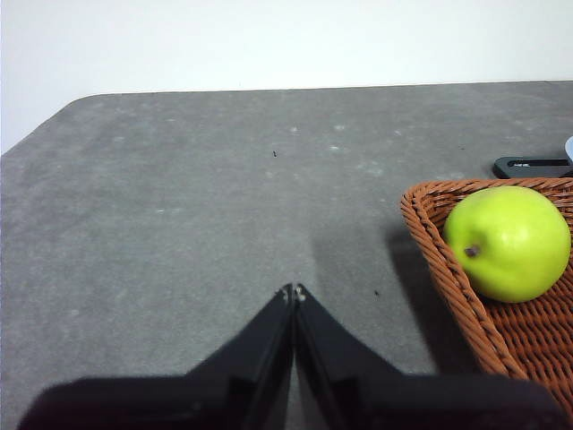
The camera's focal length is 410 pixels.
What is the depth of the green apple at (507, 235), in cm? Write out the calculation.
Real span ≈ 7.1 cm
Edges: (478, 190), (545, 292)
Span in the image = √((545 − 478)² + (292 − 190)²) = 122 px
Distance from the camera = focal length × real span ÷ span in the image = 410 × 7.1 ÷ 122 = 23.9 cm
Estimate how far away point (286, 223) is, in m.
0.376
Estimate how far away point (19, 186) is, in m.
0.443
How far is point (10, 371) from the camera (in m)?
0.246
